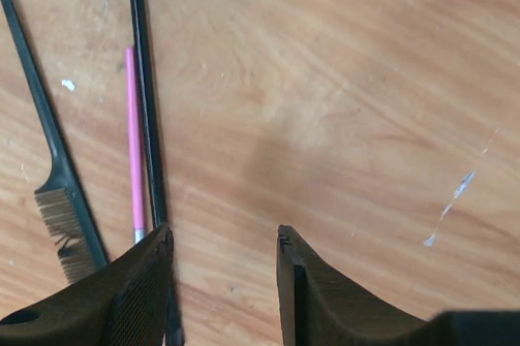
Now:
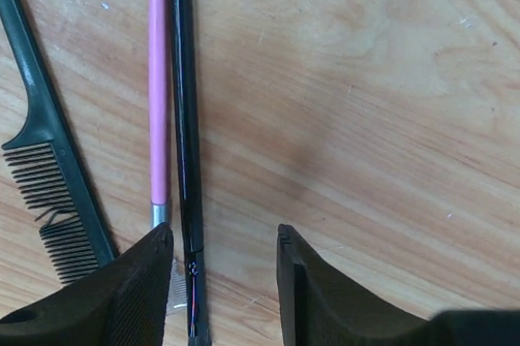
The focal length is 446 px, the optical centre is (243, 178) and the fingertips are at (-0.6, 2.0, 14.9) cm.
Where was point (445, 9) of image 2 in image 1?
[320, 90]
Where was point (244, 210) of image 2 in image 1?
[200, 233]
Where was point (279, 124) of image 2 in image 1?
[219, 171]
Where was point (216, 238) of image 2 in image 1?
[182, 254]
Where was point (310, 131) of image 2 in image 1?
[240, 175]
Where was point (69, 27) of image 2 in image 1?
[79, 113]
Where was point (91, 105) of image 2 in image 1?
[92, 162]
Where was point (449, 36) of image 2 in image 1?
[326, 107]
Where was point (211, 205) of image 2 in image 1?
[176, 230]
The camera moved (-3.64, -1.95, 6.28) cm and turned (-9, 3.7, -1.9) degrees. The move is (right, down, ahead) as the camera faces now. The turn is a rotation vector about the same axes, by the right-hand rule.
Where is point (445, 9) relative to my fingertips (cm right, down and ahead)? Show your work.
Match in image 1: (320, 90)
Lens distortion: small
Corrected for the turn = (320, 90) rotated by (9, -3.7, 1.9) degrees = (297, 18)
Parallax in x = 297 - 445 = -148 px
Pixels from centre = 297 - 243 = 54 px
Depth = (focal length · move right - pixels from centre · move ahead) / parallax = (446 · (-3.64) - 54 · 6.28) / (-148) = (-1623.44 - 339.12) / (-148) = -1962.56 / (-148) = 13.3 cm
Right of the camera = (x - centre x) · depth / focal length = (445 - 243) · 13.3 / 446 = 6.0 cm
Down from the camera = (y - centre y) · depth / focal length = (9 - 178) · 13.3 / 446 = -5.0 cm
From the fingertips = (right, down, depth) - fingertips = (6.0, -5.0, 13.3) - (-0.6, 2.0, 14.9) = (6.6, -7.0, -1.6) cm
Between the fingers? no
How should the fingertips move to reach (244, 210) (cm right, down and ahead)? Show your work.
Match in image 1: (200, 233)
Lens distortion: small
Corrected for the turn = (200, 233) rotated by (9, -3.7, 1.9) degrees = (170, 161)
Parallax in x = 170 - 244 = -74 px
Pixels from centre = 170 - 243 = -73 px
Depth = (focal length · move right - pixels from centre · move ahead) / parallax = (446 · (-3.64) - (-73) · 6.28) / (-74) = (-1623.44 - (-458.44)) / (-74) = -1165 / (-74) = 15.7 cm
Right of the camera = (x - centre x) · depth / focal length = (244 - 243) · 15.7 / 446 = 0.0 cm
Down from the camera = (y - centre y) · depth / focal length = (210 - 178) · 15.7 / 446 = 1.1 cm
From the fingertips = (right, down, depth) - fingertips = (0.0, 1.1, 15.7) - (-0.6, 2.0, 14.9) = (0.6, -0.9, 0.8) cm
Between the fingers? maybe
